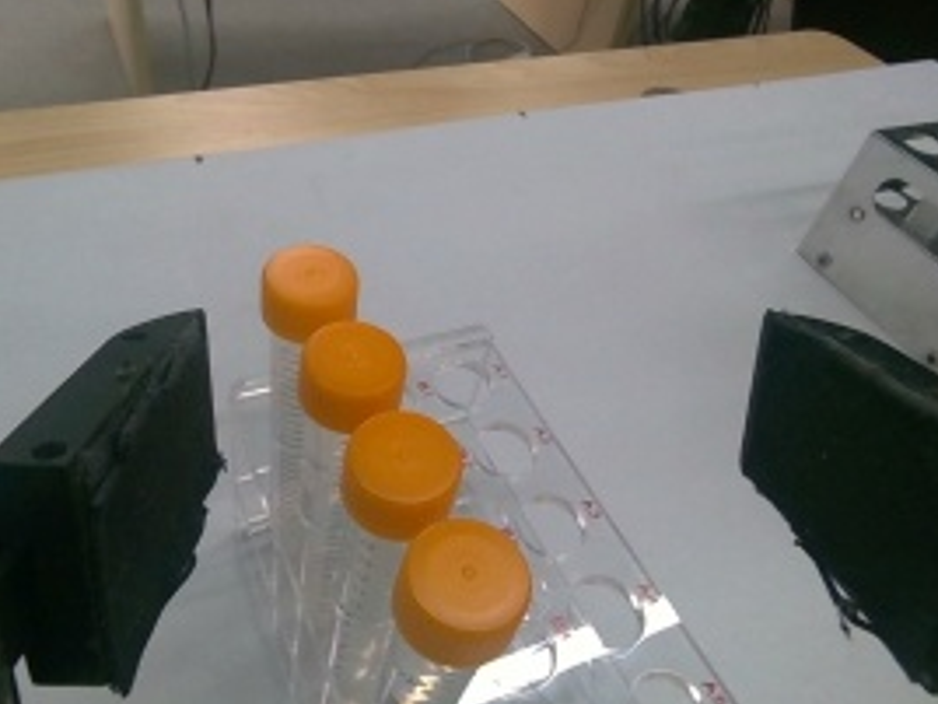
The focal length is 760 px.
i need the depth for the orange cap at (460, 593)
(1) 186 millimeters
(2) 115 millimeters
(2) 115 millimeters
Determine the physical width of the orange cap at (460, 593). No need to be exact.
19 millimeters
